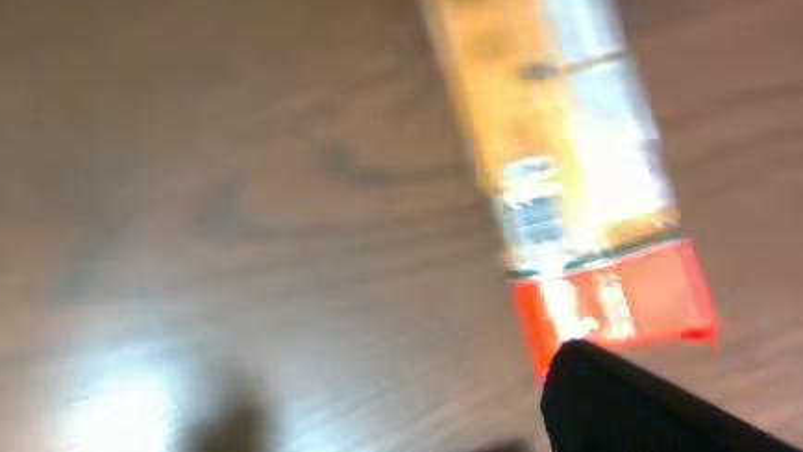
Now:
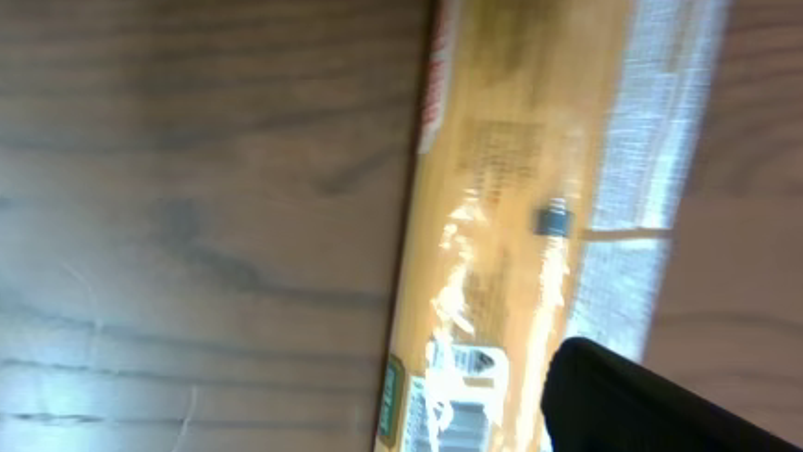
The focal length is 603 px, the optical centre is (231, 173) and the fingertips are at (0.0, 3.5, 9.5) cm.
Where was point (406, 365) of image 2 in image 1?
[490, 192]
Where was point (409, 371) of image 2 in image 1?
[494, 194]
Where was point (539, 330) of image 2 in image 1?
[570, 133]
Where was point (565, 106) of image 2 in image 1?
[513, 11]
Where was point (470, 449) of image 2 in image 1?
[556, 223]
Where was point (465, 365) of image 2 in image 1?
[529, 172]
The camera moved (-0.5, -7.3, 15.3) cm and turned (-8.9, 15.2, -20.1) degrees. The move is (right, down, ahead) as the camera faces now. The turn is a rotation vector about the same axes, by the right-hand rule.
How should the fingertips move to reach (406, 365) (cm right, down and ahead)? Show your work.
Match in image 1: (490, 192)
Lens distortion: small
Corrected for the turn = (490, 192) rotated by (8.9, -15.2, 20.1) degrees = (314, 156)
Shift in y = 156 - 365 = -209 px
Pixels from centre = 156 - 173 = -17 px
Depth = (focal length * move down - pixels from centre * move ahead) / shift = (603 * (-7.3) - (-17) * 15.3) / (-209) = (-4401.9 - (-260.1)) / (-209) = -4141.8 / (-209) = 19.8 cm
Right of the camera = (x - centre x) * depth / focal length = (406 - 231) * 19.8 / 603 = 5.7 cm
Down from the camera = (y - centre y) * depth / focal length = (365 - 173) * 19.8 / 603 = 6.3 cm
From the fingertips = (right, down, depth) - fingertips = (5.7, 6.3, 19.8) - (0.0, 3.5, 9.5) = (5.7, 2.8, 10.3) cm
If I closed now, would that point be between the fingertips? no
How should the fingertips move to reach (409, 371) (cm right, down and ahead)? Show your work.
Match in image 1: (494, 194)
Lens distortion: small
Corrected for the turn = (494, 194) rotated by (8.9, -15.2, 20.1) degrees = (317, 159)
Shift in y = 159 - 371 = -212 px
Pixels from centre = 159 - 173 = -14 px
Depth = (focal length * move down - pixels from centre * move ahead) / shift = (603 * (-7.3) - (-14) * 15.3) / (-212) = (-4401.9 - (-214.2)) / (-212) = -4187.7 / (-212) = 19.8 cm
Right of the camera = (x - centre x) * depth / focal length = (409 - 231) * 19.8 / 603 = 5.8 cm
Down from the camera = (y - centre y) * depth / focal length = (371 - 173) * 19.8 / 603 = 6.5 cm
From the fingertips = (right, down, depth) - fingertips = (5.8, 6.5, 19.8) - (0.0, 3.5, 9.5) = (5.8, 3.0, 10.3) cm
If I closed now, would that point be between the fingertips? no
